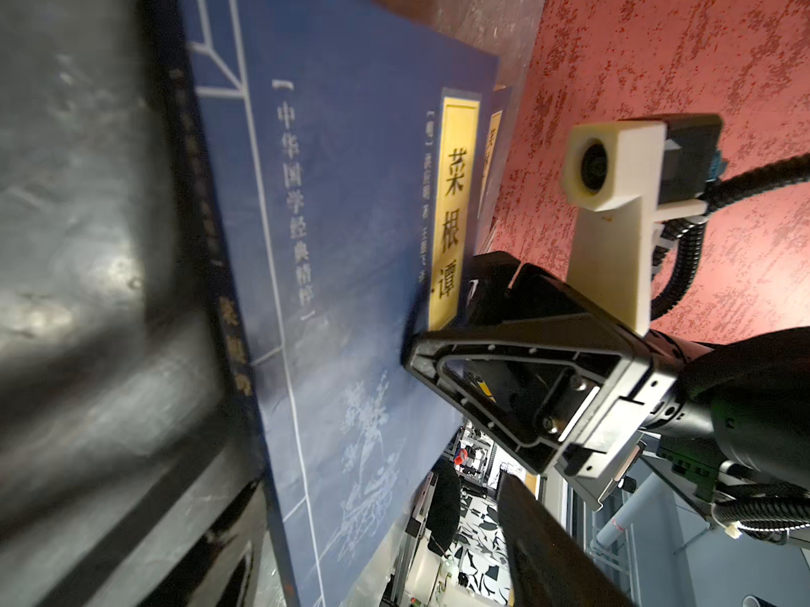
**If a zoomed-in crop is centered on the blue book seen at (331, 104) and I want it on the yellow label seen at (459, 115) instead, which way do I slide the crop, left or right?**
right

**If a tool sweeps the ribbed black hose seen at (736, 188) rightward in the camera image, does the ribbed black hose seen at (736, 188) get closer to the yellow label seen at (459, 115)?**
no

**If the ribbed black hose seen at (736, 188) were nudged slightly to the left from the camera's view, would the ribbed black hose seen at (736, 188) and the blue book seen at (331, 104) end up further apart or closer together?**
closer together

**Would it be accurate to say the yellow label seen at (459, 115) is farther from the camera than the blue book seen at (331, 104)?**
yes

